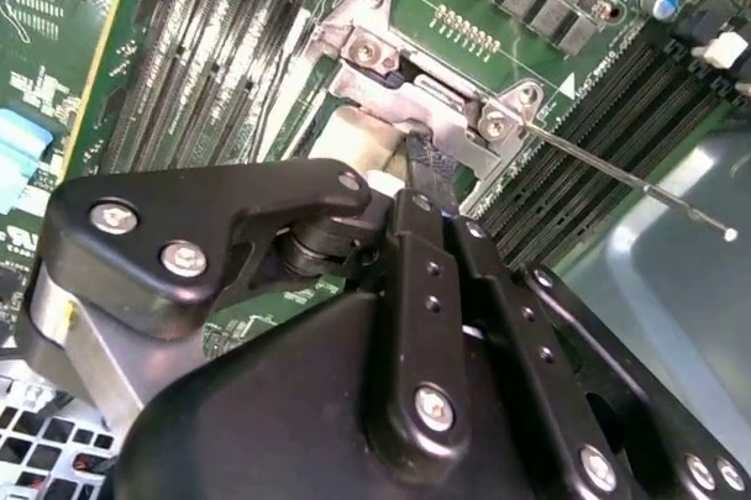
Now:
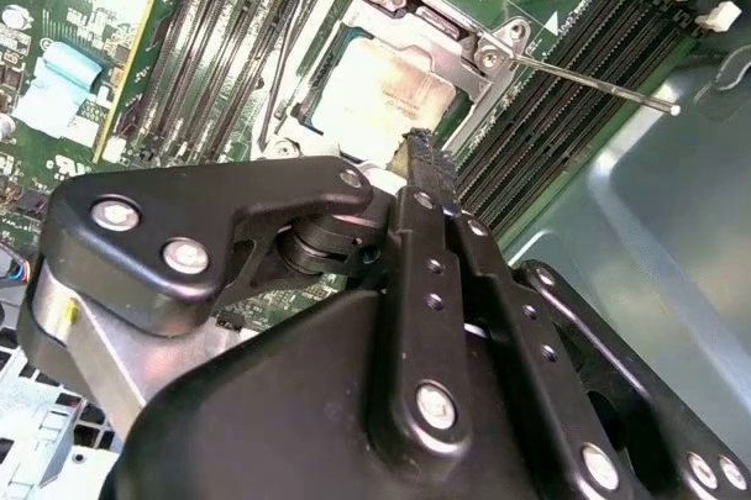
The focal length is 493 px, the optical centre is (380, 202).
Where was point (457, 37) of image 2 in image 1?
[460, 107]
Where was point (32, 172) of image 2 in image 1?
out of view
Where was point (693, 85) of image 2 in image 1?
[731, 153]
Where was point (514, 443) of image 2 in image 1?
on the gripper
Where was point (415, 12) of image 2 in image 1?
[413, 82]
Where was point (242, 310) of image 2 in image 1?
hidden
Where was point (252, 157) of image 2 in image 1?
hidden
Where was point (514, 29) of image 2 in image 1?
[524, 91]
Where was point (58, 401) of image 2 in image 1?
[19, 482]
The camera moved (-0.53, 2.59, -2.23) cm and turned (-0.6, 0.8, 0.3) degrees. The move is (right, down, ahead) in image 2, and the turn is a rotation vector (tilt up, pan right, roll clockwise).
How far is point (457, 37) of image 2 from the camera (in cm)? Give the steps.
Match in image 1: (460, 107)
Lens distortion: small
With the camera's turn undone = (460, 107) rotated by (0.6, -0.8, -0.3) degrees = (453, 101)
Disparity in y = 101 - 37 = 64 px
Pixels from centre = 101 - 202 = -101 px
Depth = (focal length * move down - pixels from centre * move ahead) / disparity = (493 * 2.59 - (-101) * (-2.23)) / 64 = (1276.87 - 225.23) / 64 = 1051.64 / 64 = 16.4 cm
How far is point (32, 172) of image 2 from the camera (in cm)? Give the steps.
Match in image 1: out of view, so can't triangulate
Depth ~ 19.4 cm
